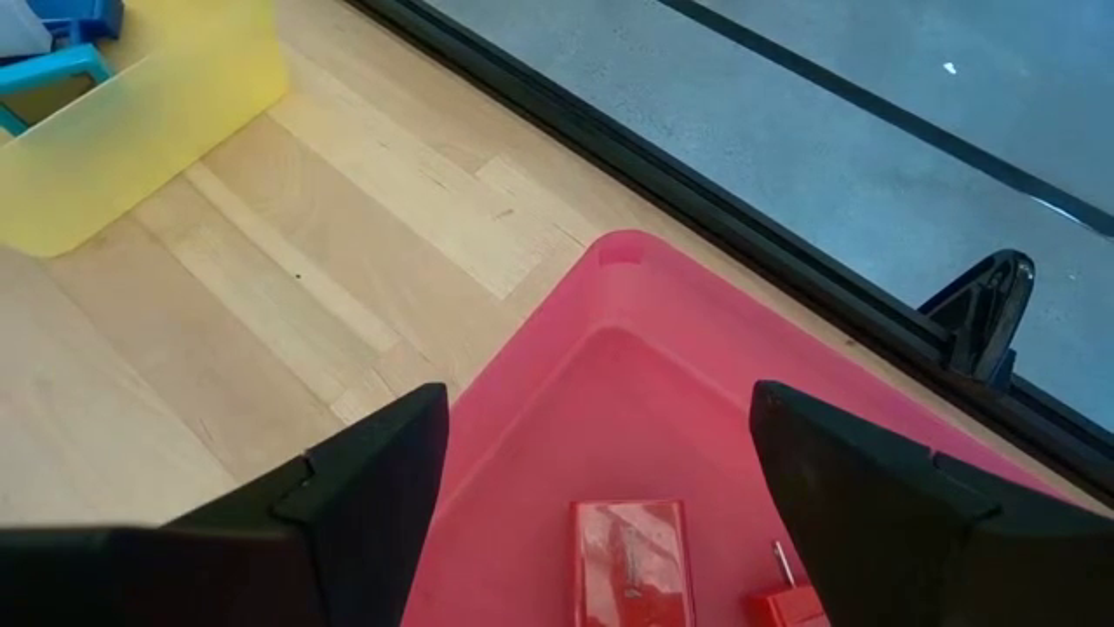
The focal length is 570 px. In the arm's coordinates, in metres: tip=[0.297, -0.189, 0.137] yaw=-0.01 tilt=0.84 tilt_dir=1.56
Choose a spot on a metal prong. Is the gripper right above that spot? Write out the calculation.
Metal prong: at (778, 551)
Going straight down, the gripper lands at: (581, 507)
Gap right in the image ≈ 0.084 m
Gap up in the image ≈ -0.013 m
Image right, in the arm's axes = (cos(yaw), sin(yaw)) = (cos(-0.01), sin(-0.01)) = (1.000, -0.010)
Image up, in the arm's axes = (-sin(yaw), cos(yaw)) = (0.010, 1.000)
Move = gap right · image right + gap up · image up = 0.084 · (1.000, -0.010) + (-0.013) · (0.010, 1.000) = (0.084, -0.014) m
Target = tip + move = (0.297, -0.189) + (0.084, -0.014) = (0.381, -0.203) m
Distance to move = √(0.084² + (-0.014)²) = 0.085 m
Lined up (within 0.02 m)? 0.085 ≥ 0.02, so no
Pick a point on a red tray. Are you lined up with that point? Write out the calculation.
Red tray: at (601, 410)
Going straight down, the gripper lands at: (581, 507)
Gap right in the image ≈ 0.012 m
Gap up in the image ≈ 0.048 m
Image right, in the arm's axes = (cos(yaw), sin(yaw)) = (cos(-0.01), sin(-0.01)) = (1.000, -0.010)
Image up, in the arm's axes = (-sin(yaw), cos(yaw)) = (0.010, 1.000)
Move = gap right · image right + gap up · image up = 0.012 · (1.000, -0.010) + 0.048 · (0.010, 1.000) = (0.012, 0.048) m
Target = tip + move = (0.297, -0.189) + (0.012, 0.048) = (0.309, -0.141) m
Distance to move = √(0.012² + 0.048²) = 0.049 m
Lined up (within 0.02 m)? 0.049 ≥ 0.02, so no
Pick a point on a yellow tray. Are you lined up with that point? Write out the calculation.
Yellow tray: at (87, 164)
Going straight down, the gripper lands at: (581, 507)
Gap right in the image ≈ -0.236 m
Gap up in the image ≈ 0.154 m
Image right, in the arm's axes = (cos(yaw), sin(yaw)) = (cos(-0.01), sin(-0.01)) = (1.000, -0.010)
Image up, in the arm's axes = (-sin(yaw), cos(yaw)) = (0.010, 1.000)
Move = gap right · image right + gap up · image up = -0.236 · (1.000, -0.010) + 0.154 · (0.010, 1.000) = (-0.234, 0.156) m
Target = tip + move = (0.297, -0.189) + (-0.234, 0.156) = (0.063, -0.033) m
Distance to move = √((-0.234)² + 0.156²) = 0.281 m
Lined up (within 0.02 m)? 0.281 ≥ 0.02, so no
